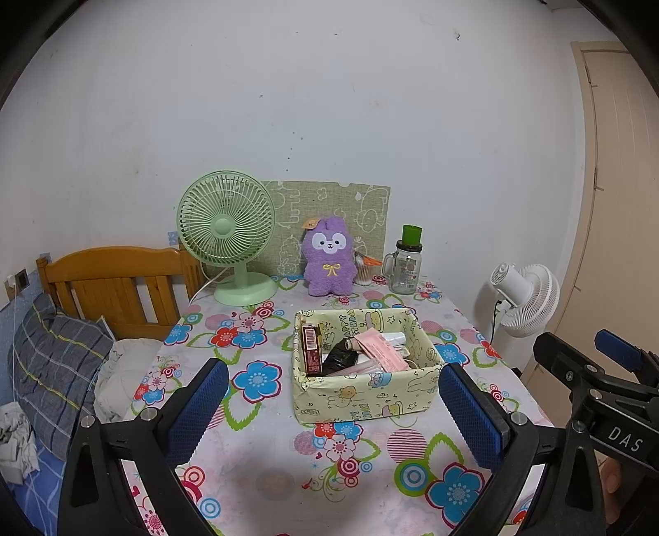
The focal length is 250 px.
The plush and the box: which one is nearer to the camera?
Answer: box
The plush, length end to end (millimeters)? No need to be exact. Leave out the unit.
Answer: 216
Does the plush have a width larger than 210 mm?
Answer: No
